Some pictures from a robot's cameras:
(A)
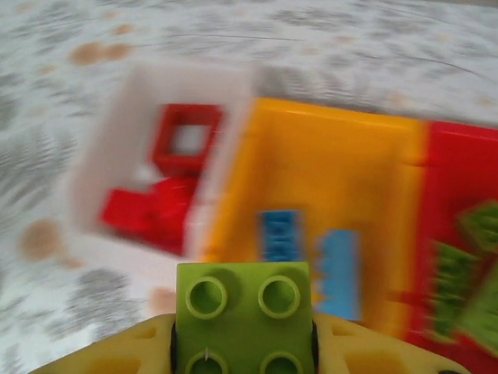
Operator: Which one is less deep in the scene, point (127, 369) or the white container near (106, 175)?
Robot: point (127, 369)
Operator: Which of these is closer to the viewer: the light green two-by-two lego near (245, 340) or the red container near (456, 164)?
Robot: the light green two-by-two lego
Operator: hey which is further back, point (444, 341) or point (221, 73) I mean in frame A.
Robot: point (221, 73)
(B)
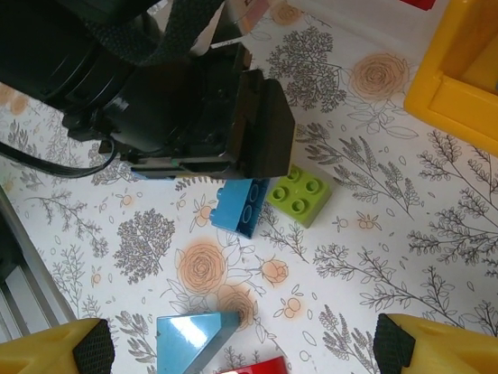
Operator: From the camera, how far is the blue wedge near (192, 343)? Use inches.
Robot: 8.6 inches
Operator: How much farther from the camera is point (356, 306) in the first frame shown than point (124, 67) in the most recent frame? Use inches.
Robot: 3.8 inches
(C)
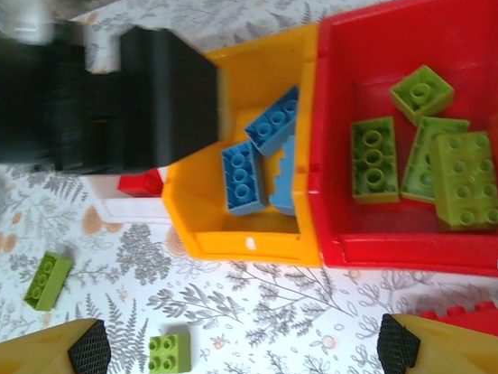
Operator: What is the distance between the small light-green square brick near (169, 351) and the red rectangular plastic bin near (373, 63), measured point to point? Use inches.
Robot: 11.7 inches
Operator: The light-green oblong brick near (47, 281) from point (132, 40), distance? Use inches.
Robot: 14.0 inches
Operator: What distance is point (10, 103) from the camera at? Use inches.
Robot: 4.7 inches
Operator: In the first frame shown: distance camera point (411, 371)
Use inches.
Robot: 2.6 inches
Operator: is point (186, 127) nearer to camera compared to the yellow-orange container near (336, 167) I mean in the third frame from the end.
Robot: no
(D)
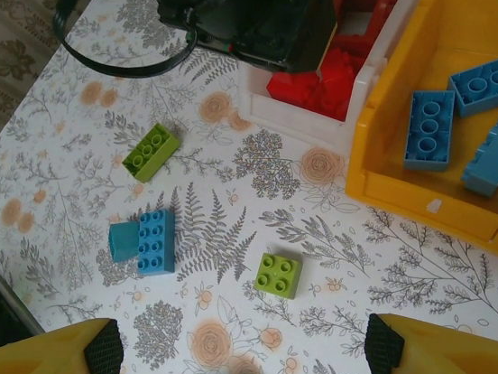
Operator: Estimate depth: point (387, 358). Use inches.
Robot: 3.2 inches
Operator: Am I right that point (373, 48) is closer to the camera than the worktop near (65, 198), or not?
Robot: yes
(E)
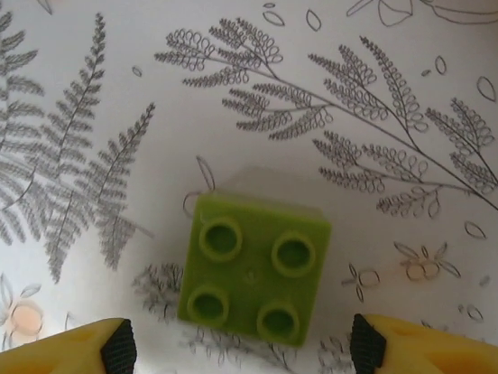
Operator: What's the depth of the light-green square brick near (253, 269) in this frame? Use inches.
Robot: 3.2 inches
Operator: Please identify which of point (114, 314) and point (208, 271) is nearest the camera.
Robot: point (208, 271)
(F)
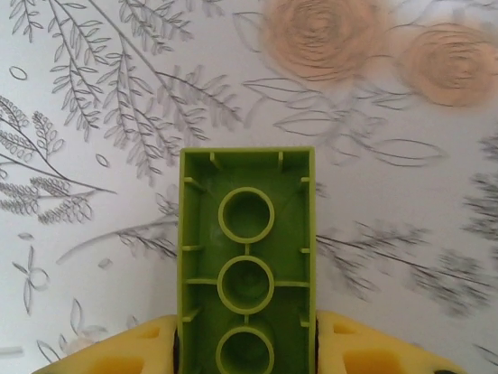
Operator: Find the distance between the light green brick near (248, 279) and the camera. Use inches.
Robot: 3.1 inches
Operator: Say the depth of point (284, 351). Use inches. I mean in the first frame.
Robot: 3.0 inches
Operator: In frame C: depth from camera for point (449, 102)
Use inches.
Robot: 10.6 inches
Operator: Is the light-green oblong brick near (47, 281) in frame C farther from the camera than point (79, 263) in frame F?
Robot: yes
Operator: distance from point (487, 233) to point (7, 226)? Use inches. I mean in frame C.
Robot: 23.6 inches
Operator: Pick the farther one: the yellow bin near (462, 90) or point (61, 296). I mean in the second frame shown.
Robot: point (61, 296)
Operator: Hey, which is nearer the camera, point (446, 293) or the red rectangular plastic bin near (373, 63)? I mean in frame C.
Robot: point (446, 293)
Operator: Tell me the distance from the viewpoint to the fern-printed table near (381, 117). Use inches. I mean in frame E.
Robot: 3.7 inches
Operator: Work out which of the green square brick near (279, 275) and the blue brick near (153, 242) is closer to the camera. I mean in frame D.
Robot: the green square brick
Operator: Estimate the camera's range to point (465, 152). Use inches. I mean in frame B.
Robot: 9.0 inches
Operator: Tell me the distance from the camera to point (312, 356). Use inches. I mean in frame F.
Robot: 2.8 inches
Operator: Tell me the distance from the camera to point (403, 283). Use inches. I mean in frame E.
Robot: 3.9 inches
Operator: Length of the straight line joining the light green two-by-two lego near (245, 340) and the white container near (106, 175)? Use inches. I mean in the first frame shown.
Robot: 9.7 inches
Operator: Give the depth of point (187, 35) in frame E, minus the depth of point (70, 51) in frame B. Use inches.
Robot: -1.1 inches
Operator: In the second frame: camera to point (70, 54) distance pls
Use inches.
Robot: 4.9 inches
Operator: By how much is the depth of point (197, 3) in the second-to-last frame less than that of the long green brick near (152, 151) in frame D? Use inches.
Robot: 11.8 inches
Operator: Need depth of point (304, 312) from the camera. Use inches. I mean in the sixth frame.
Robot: 3.0 inches
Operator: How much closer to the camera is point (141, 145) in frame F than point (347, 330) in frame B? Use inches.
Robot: 4.1 inches
